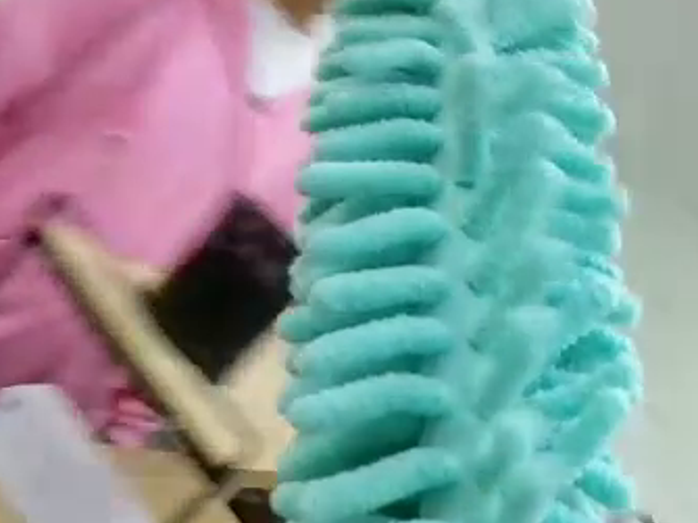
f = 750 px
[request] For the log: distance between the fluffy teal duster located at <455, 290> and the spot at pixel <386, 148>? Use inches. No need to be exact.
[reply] 1 inch.
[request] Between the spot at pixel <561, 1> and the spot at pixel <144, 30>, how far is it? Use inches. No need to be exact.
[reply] 23 inches.
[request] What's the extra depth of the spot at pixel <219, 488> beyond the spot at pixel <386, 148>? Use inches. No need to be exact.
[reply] 9 inches.
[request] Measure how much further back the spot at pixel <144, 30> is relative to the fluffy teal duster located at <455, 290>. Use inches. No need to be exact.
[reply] 21 inches.
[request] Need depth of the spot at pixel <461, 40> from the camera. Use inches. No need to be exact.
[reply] 5 inches.
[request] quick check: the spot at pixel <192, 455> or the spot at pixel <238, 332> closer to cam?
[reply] The spot at pixel <192, 455>.
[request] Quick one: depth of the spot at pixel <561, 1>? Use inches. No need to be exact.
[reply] 5 inches.
